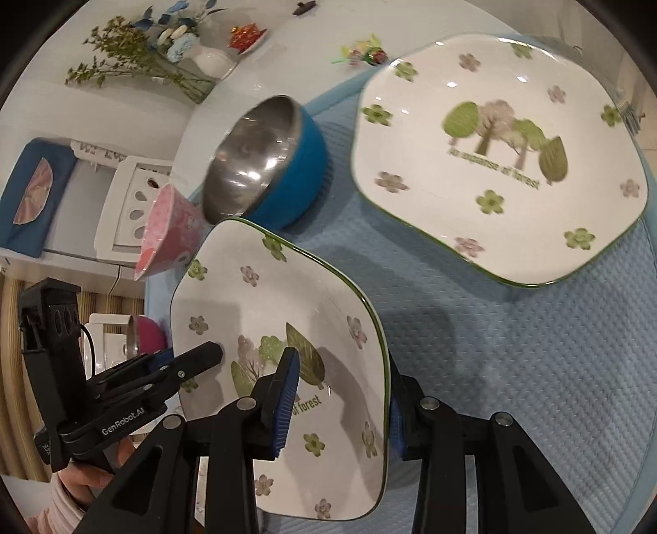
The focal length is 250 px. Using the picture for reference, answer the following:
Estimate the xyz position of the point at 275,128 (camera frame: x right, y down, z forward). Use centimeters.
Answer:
(-4.2, -12.5, 16.8)

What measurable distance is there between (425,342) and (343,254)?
0.253 ft

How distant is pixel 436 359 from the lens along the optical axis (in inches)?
4.80

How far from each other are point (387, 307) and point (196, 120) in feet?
2.29

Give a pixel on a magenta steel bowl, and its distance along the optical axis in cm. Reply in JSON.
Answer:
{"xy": [144, 337], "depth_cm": 30.4}

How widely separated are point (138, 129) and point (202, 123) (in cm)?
33.8

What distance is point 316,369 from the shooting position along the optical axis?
0.14 meters

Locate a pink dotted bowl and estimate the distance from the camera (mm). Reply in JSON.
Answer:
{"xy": [168, 230], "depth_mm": 257}

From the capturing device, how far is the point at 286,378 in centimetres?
9.3

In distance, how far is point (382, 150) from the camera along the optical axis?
13.3 centimetres

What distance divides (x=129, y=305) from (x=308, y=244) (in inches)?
63.35

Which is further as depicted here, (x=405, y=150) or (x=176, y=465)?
(x=405, y=150)

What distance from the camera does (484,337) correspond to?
0.11 meters

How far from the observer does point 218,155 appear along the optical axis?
18.4cm

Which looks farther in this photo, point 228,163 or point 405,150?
point 228,163

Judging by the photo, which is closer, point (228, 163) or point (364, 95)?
point (364, 95)

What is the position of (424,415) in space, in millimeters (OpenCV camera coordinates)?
(30, 41, 68)

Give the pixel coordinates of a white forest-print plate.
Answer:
[263, 304]

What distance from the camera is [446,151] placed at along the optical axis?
0.409 feet

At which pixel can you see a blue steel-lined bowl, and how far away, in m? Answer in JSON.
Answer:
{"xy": [267, 160], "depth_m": 0.188}

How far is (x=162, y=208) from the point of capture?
12.31 inches
